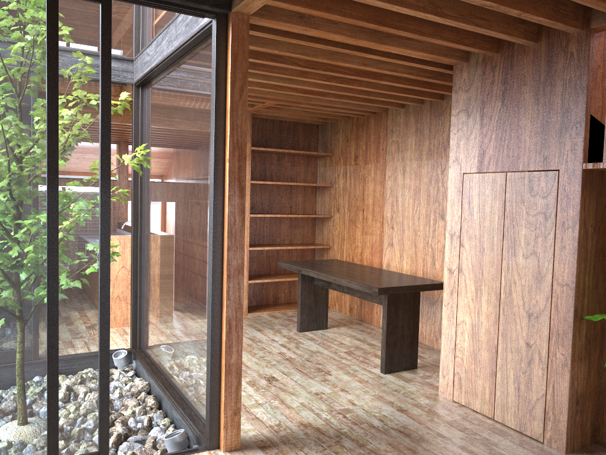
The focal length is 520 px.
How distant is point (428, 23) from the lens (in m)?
2.98

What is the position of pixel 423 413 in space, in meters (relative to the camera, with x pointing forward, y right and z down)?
(3.38, 0.72, 1.18)

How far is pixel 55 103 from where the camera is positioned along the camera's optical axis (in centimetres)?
230

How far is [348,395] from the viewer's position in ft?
12.0

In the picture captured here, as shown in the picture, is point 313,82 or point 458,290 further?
point 313,82

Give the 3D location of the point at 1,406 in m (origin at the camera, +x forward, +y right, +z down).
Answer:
(2.29, -1.35, 0.77)

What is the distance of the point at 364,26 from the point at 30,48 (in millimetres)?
1627

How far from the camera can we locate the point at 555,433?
2.94 meters

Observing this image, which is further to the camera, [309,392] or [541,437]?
[309,392]

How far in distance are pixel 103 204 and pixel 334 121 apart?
4.26m

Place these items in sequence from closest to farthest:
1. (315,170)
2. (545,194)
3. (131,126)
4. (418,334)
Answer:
(545,194) → (418,334) → (131,126) → (315,170)

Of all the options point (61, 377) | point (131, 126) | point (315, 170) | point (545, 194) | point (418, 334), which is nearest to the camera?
point (61, 377)

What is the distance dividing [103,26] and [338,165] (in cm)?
416

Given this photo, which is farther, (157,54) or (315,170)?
(315,170)

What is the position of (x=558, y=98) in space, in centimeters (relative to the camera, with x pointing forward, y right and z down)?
(291, 137, -73)

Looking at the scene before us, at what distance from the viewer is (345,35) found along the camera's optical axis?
9.83ft

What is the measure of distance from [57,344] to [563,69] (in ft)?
9.64

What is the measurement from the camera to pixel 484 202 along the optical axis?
3.37m

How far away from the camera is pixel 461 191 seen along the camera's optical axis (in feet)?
11.6

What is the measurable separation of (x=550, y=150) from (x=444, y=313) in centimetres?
133

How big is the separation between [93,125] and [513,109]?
236 cm

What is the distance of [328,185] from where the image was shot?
6426mm

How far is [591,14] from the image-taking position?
2.74 m
